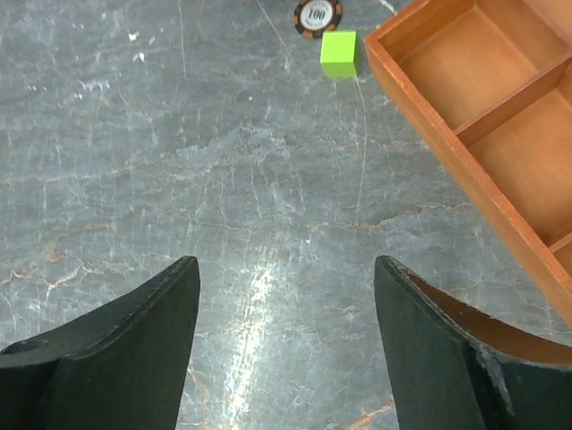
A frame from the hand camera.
Q1. Do you think the chip at pixel (318,14) or the wooden tray at pixel (547,68) is closer to the camera?
A1. the wooden tray

Q2. What's the 3D distance the wooden tray at pixel (547,68) to the green cube at pixel (341,40) (cm)? A rough figure will do. Spell it out.
A2. fourteen centimetres

Q3. the green cube at pixel (341,40) broader than 1 centimetre
A3. yes

